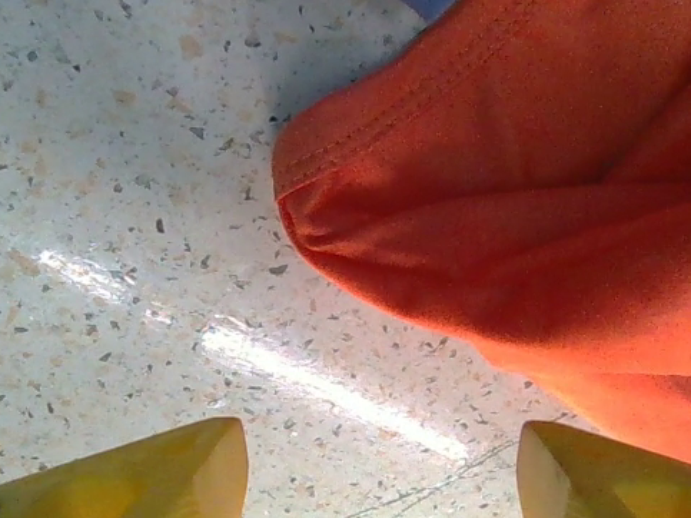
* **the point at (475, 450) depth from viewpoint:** 16.4 centimetres
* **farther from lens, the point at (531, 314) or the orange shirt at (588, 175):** the orange shirt at (588, 175)
